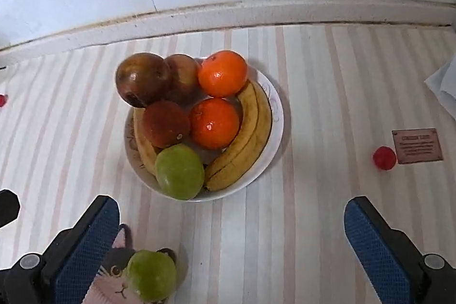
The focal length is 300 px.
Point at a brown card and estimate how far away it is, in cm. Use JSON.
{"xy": [417, 147], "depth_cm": 34.1}
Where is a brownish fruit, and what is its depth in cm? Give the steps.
Position in the image: (167, 128)
Opposite edges: (143, 130), (188, 117)
Apparent size = sqrt((188 - 143)**2 + (130 - 117)**2) = 47 px
Real size ~ 5.2 cm
Distance from the camera = focal length * real size / apparent size = 300 * 5.2 / 47 = 33.2 cm
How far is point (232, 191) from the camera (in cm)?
32.1
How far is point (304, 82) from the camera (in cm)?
41.6
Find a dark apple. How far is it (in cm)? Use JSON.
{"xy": [142, 79], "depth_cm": 31.7}
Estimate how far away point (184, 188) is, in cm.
29.9
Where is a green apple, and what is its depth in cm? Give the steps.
Position in the image: (180, 172)
Opposite edges: (173, 145), (186, 200)
Apparent size = sqrt((186 - 173)**2 + (200 - 145)**2) = 57 px
Real size ~ 6.0 cm
Distance from the camera = focal length * real size / apparent size = 300 * 6.0 / 57 = 31.6 cm
